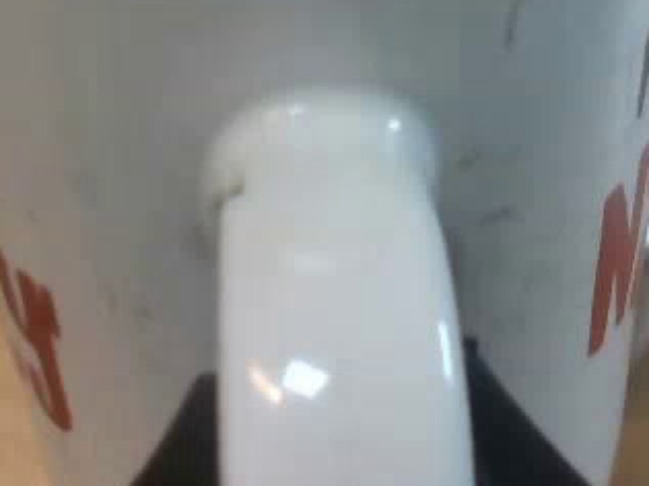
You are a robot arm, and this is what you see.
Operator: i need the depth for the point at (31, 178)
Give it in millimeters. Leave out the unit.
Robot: 117
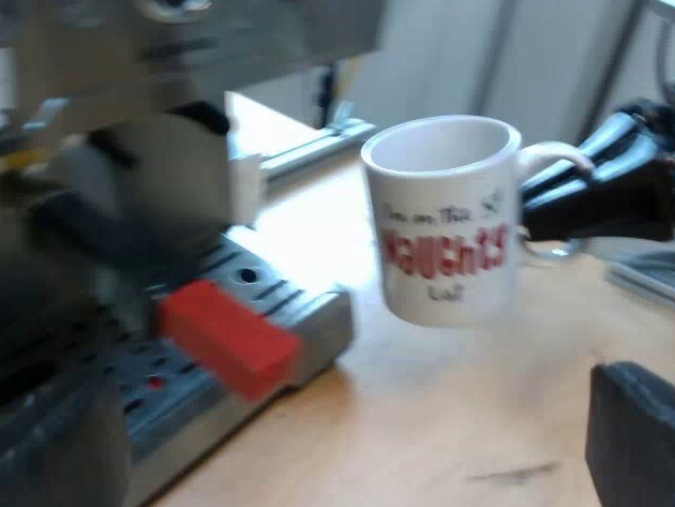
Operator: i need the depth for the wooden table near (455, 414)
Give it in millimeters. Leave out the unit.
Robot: 456
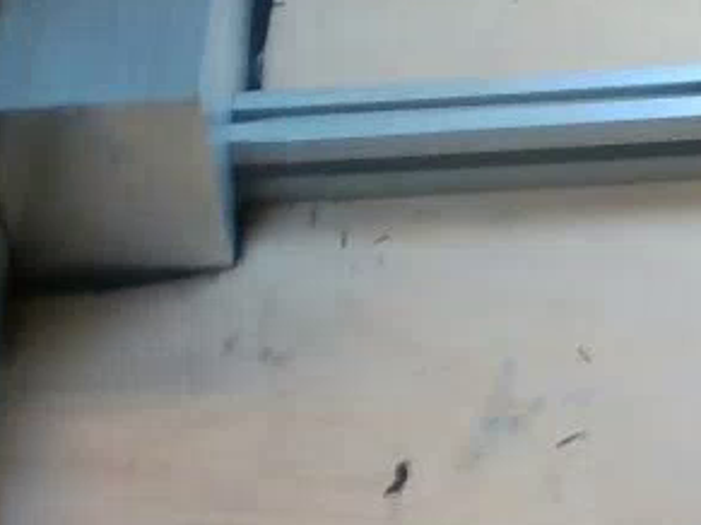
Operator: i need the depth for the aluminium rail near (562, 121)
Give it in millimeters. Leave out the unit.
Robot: 526
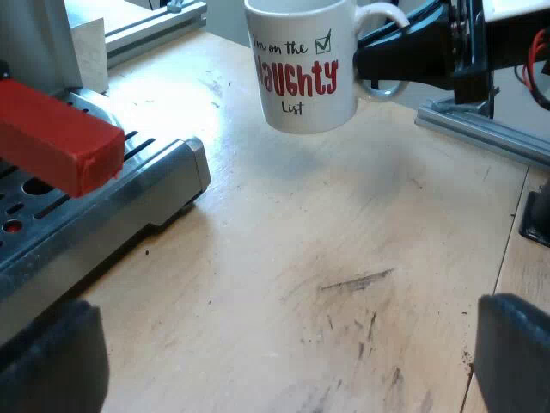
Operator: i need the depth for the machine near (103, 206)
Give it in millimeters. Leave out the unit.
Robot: 335
